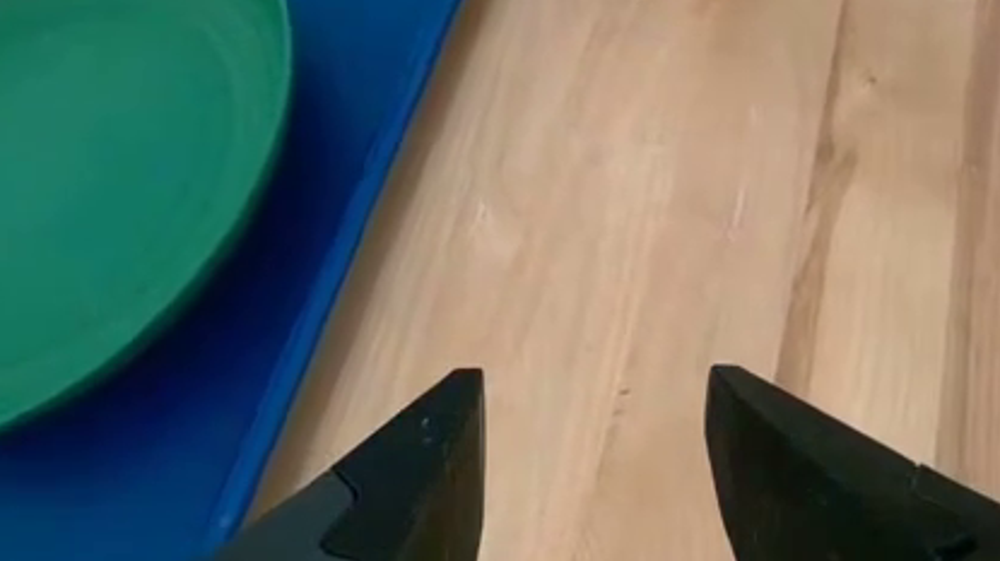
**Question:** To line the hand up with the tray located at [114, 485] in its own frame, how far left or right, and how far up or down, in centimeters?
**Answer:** The alignment correction needed for the tray located at [114, 485] in the gripper's frame is 15.0 centimeters left and 10.2 centimeters down.

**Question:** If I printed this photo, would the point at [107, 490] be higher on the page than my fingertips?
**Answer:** No.

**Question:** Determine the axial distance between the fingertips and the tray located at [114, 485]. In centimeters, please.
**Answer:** Depth-wise, along the approach, the tray located at [114, 485] lies in front of the fingers by 12.7 centimeters.

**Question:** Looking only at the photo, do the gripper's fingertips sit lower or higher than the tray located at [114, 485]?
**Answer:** The gripper's fingertips are higher in the photo.

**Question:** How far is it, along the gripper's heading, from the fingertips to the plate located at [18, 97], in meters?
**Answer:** The approach depth from the fingertips to the plate located at [18, 97] is about 0.250 meters.

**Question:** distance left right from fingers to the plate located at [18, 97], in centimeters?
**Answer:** To be in line with the plate located at [18, 97], the fingertips should slide 23.4 centimeters left.

